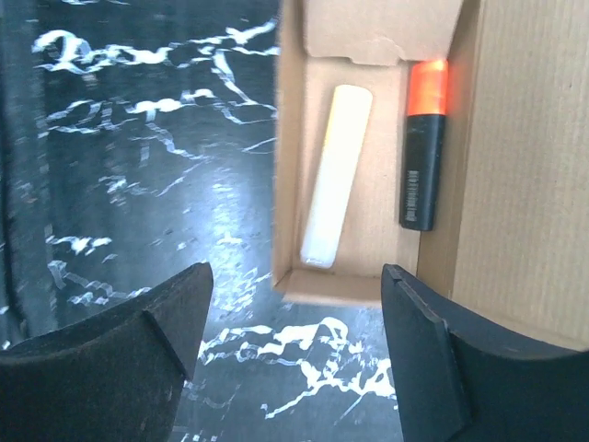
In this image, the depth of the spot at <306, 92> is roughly 27 cm.
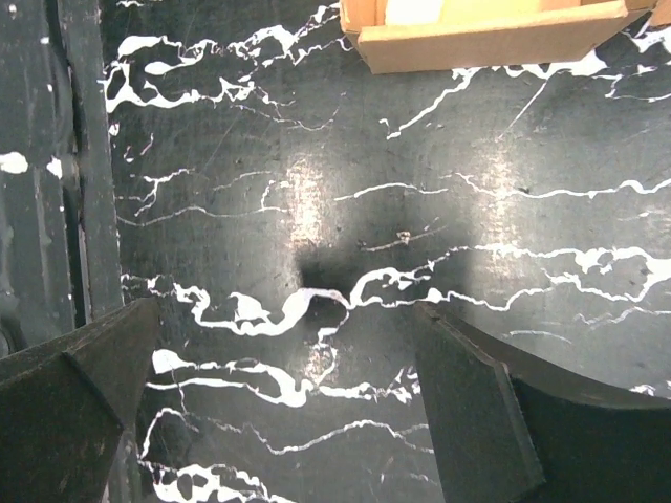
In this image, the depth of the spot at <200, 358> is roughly 25 cm.
